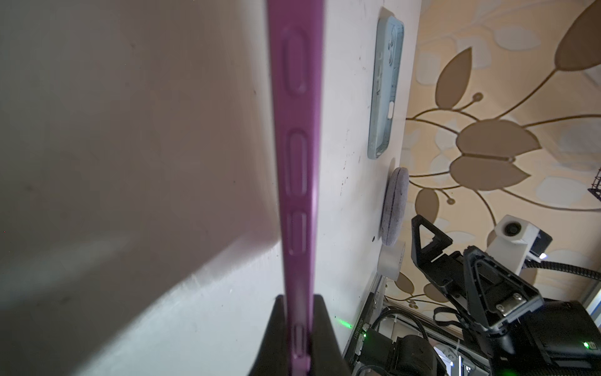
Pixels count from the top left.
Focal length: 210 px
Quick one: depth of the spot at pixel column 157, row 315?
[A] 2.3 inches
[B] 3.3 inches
[B] 3.3 inches
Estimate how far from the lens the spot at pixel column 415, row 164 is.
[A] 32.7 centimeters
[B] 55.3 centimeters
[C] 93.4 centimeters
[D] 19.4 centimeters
[B] 55.3 centimeters
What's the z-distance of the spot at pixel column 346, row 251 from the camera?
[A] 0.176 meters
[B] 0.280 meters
[B] 0.280 meters
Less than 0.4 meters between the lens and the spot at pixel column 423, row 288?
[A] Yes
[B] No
[B] No
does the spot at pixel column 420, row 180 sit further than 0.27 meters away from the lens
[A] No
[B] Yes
[B] Yes
